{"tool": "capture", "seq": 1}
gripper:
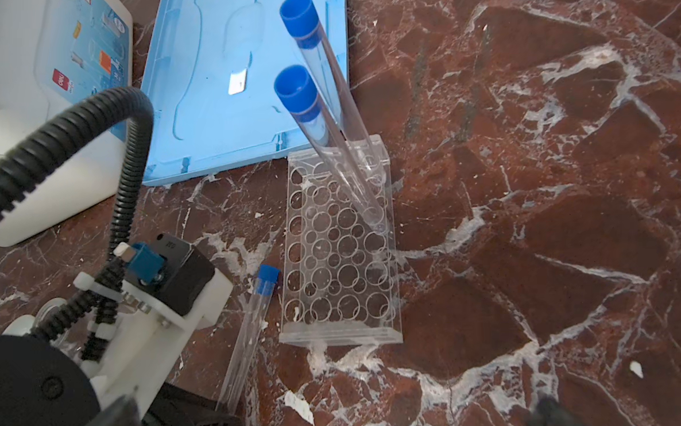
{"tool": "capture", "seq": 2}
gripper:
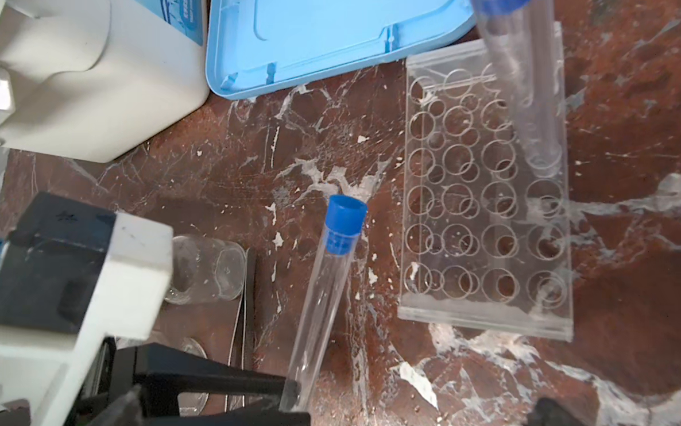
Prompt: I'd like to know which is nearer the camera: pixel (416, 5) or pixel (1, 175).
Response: pixel (416, 5)

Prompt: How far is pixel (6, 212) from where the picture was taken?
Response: about 57.8cm

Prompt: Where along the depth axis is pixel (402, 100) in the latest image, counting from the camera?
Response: about 25.3cm

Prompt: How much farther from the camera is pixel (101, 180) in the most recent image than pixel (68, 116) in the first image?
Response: 34.1cm

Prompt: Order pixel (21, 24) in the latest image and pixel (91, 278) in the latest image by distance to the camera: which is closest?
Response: pixel (91, 278) in the latest image

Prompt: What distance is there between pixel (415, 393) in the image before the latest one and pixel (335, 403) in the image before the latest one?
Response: about 5.4cm

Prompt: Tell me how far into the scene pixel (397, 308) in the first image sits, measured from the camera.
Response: about 26.9cm

